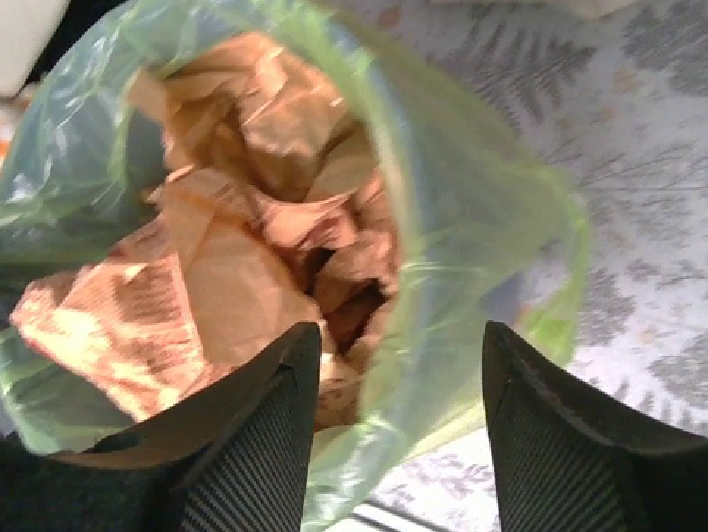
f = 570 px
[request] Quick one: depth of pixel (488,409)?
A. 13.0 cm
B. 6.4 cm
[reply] A
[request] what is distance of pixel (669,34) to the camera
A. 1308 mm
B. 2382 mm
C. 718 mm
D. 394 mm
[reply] D
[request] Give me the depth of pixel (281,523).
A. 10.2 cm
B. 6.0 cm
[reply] A
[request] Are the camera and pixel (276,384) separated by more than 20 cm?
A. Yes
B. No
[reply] B
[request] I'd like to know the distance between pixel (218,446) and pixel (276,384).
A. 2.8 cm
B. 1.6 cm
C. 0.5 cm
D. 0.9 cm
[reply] A
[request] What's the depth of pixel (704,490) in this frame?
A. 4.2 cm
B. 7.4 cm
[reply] A
